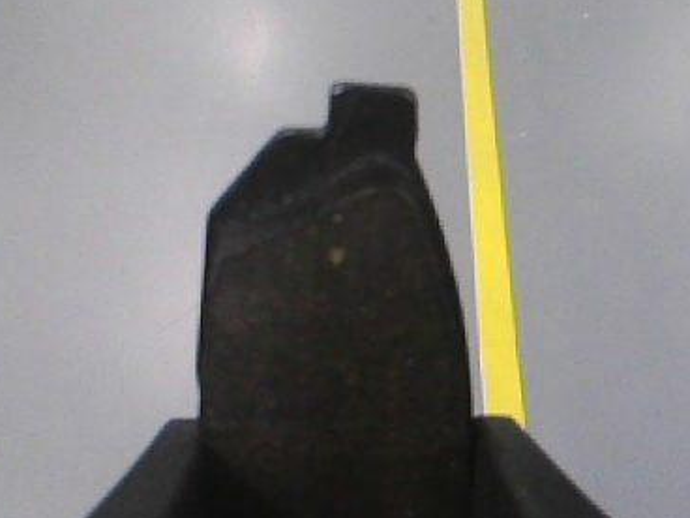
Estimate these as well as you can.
What is the direct line distance between the spot at pixel 85,34 and the spot at pixel 612,445?
A. 1.3 ft
B. 2.3 ft
C. 4.1 ft
C
please estimate depth for the spot at pixel 269,92
A. 5.6 ft
B. 3.6 ft
A
What is the distance between the camera and the spot at pixel 595,2?
A. 6.5 ft
B. 4.4 ft
A
Does the spot at pixel 192,453 appear closer to the camera than the spot at pixel 207,136 in this picture?
A. Yes
B. No
A
How far from the spot at pixel 45,228 is the spot at pixel 595,2?
A. 2.0 ft
B. 8.4 ft
C. 1.0 ft
D. 4.1 ft
D
Find the distance between the spot at pixel 45,228 and the camera.
A. 4.8 ft
B. 2.8 ft
A
Does the spot at pixel 612,445 or the spot at pixel 85,34 sit farther from the camera?
A. the spot at pixel 85,34
B. the spot at pixel 612,445
A
Length of the straight line joining the spot at pixel 192,453 and the spot at pixel 269,92?
A. 5.4 ft
B. 8.4 ft
C. 13.0 ft
D. 20.2 ft
A
